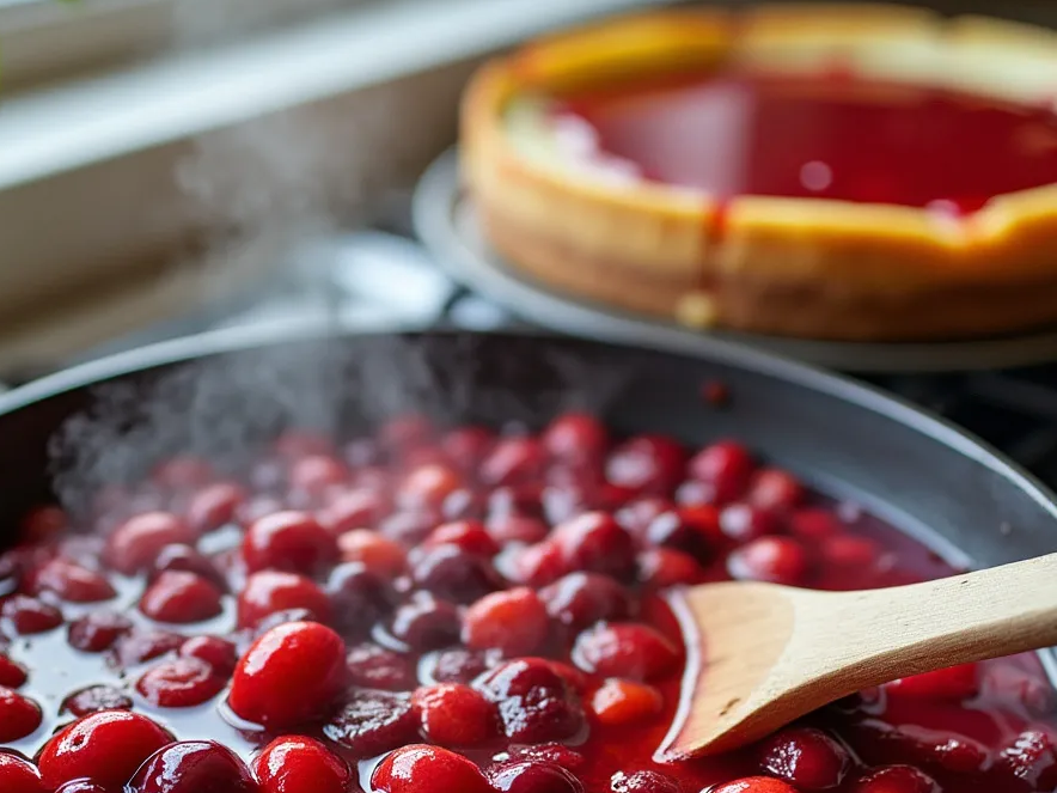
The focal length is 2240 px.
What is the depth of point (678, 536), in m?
0.41
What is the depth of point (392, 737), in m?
0.35
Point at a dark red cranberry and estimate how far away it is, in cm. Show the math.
Position in the image: (193, 787)
Endpoints: (130, 787), (256, 787)
Apparent span = 256 − 130 = 126 px
True span ≈ 1.8 cm
Distance = focal length × true span / apparent span = 2240 × 1.8 / 126 = 32.0 cm
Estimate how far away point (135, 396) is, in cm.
41.9
